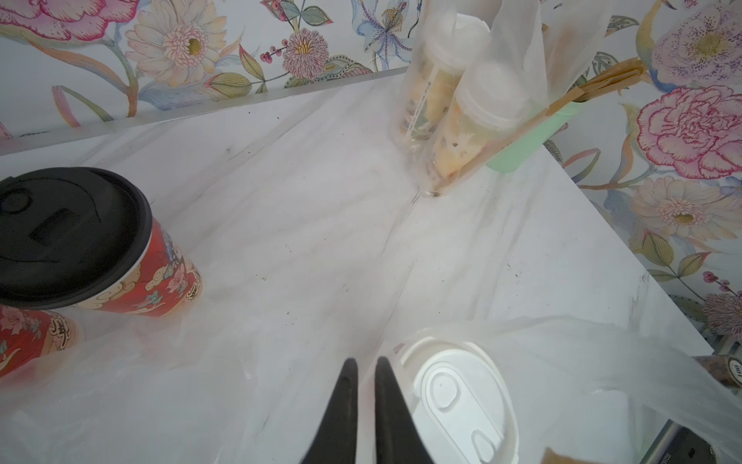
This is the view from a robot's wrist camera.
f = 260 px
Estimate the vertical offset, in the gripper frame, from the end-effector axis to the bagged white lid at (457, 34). Up 14.1 cm.
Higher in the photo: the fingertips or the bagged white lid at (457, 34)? The bagged white lid at (457, 34).
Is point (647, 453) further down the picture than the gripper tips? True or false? True.
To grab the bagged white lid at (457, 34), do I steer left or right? right
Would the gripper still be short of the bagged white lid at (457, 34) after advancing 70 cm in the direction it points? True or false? False.
